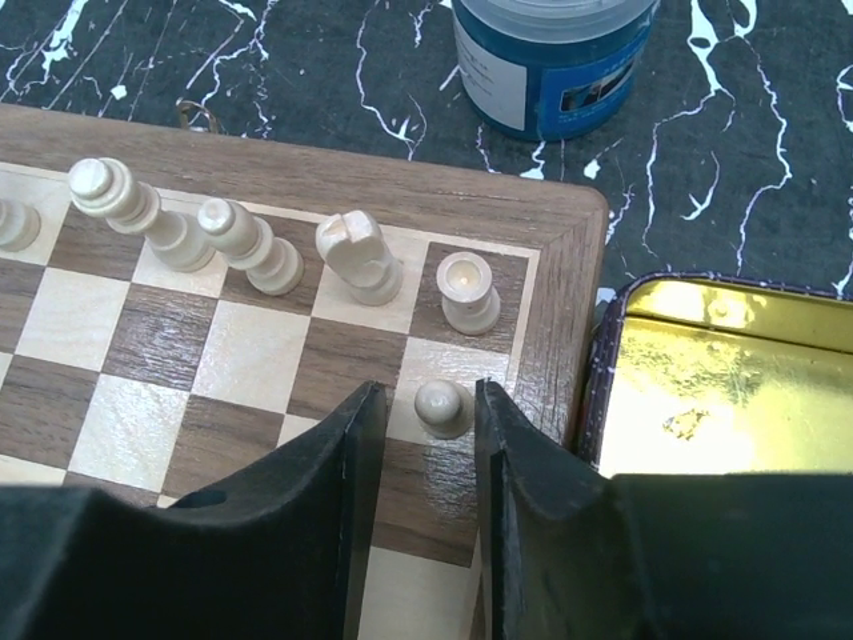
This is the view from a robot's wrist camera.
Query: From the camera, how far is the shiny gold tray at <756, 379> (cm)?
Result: I'd say 18.0 centimetres.
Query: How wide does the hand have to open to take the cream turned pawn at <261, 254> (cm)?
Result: Roughly 1.5 centimetres.
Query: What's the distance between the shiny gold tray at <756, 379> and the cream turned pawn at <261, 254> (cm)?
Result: Around 15.2 centimetres, point to point.
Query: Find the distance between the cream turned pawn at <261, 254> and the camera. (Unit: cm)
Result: Approximately 15.4 centimetres.
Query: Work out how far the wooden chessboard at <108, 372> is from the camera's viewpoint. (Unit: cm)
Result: 17.6 centimetres from the camera.
